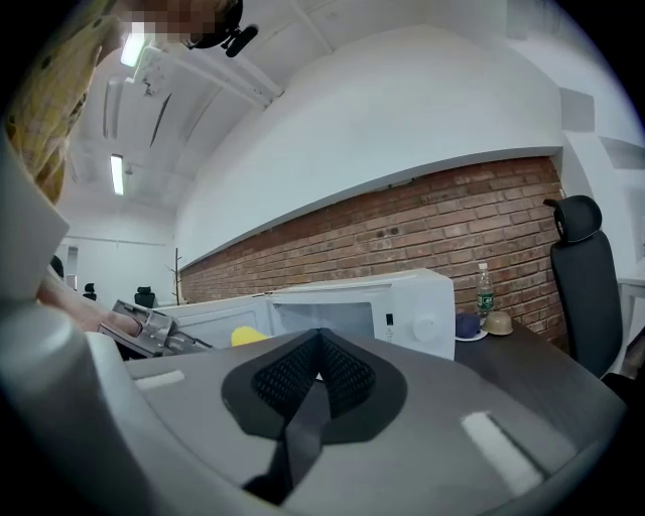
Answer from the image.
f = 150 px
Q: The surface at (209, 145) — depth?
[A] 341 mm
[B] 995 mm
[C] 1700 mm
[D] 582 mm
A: [C] 1700 mm
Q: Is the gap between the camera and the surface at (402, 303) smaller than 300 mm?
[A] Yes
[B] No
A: [A] Yes
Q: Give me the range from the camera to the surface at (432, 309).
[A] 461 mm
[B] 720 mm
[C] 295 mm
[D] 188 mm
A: [D] 188 mm
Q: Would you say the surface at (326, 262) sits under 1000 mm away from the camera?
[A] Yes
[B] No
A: [A] Yes
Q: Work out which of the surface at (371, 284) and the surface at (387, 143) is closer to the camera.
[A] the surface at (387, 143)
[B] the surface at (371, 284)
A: [B] the surface at (371, 284)
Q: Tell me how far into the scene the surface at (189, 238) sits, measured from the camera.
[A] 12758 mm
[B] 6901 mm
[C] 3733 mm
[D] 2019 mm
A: [D] 2019 mm
